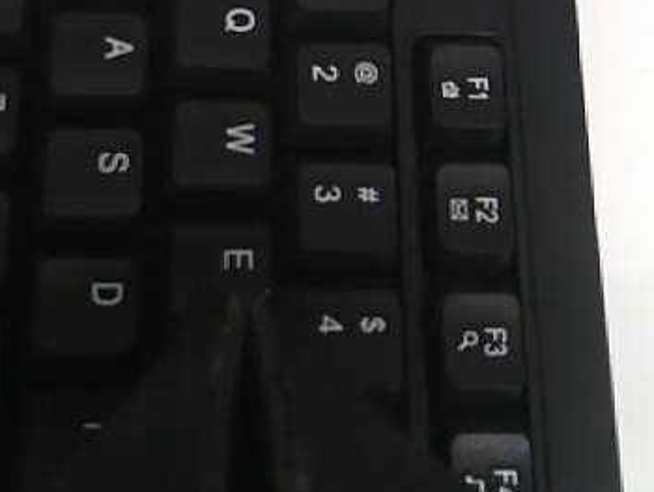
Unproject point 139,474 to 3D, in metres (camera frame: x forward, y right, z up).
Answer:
(0.073, -0.015, -0.018)

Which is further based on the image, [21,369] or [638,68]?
[638,68]

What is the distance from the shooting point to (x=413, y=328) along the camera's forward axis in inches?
5.40

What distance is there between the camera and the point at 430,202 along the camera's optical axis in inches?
5.45

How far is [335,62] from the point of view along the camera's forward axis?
0.139 m

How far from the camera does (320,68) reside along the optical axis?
139 mm

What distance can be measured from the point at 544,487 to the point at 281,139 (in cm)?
6.1

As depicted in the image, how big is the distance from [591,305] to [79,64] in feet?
0.274

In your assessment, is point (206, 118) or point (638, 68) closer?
point (206, 118)

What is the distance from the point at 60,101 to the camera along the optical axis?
133 mm

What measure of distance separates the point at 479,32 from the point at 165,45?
0.049 meters

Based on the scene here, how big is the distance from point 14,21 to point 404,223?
0.066m

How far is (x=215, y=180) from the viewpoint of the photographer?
134 mm

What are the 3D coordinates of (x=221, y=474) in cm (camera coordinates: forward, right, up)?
(7.6, -0.9, -1.8)

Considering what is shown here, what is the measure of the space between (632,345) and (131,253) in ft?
0.278

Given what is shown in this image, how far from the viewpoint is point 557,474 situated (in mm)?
137

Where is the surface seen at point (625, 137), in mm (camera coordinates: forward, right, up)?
(166, 52, 19)

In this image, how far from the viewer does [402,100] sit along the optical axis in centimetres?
14.2

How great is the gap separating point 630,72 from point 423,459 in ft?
0.364

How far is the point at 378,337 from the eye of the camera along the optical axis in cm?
13.4

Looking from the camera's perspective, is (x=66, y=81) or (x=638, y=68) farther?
(x=638, y=68)
